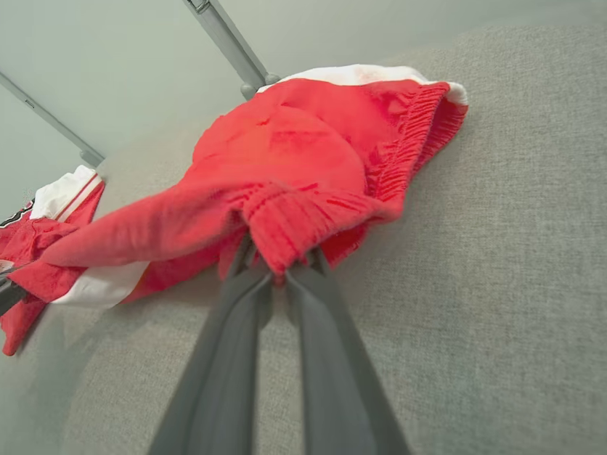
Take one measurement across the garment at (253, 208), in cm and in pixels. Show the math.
True size ≈ 24.6 cm
Opposite edges: (135, 298), (425, 79)
Size in pixels = √((425 - 135)² + (298 - 79)²) = 363 px
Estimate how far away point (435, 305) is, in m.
0.152
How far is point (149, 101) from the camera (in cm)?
95.8
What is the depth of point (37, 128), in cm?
119.7
